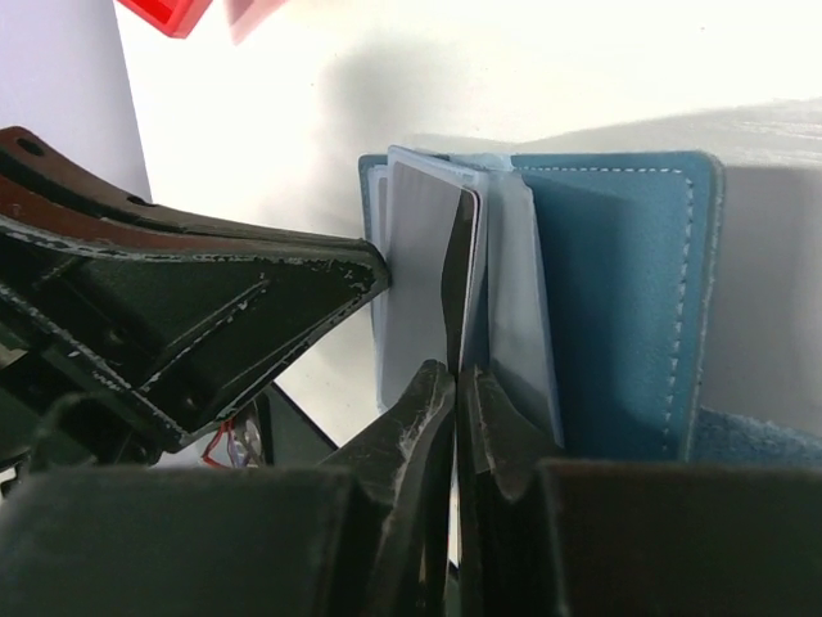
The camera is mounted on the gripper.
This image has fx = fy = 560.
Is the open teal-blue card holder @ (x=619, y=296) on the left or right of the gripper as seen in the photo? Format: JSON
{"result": "right"}

